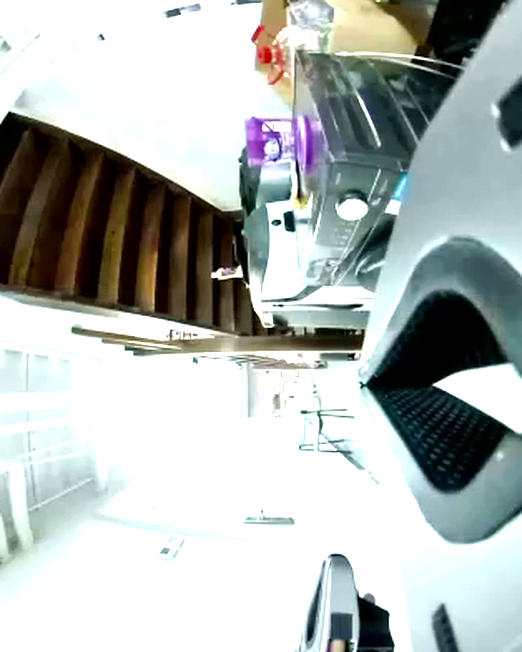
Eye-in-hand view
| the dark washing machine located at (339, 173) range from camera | 0.46 m |
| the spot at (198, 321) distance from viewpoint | 2.11 m |
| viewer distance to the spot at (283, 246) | 1.21 m |
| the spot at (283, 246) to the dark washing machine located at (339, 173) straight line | 0.75 m |
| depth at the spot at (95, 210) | 1.51 m |
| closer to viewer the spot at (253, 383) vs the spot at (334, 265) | the spot at (334, 265) |
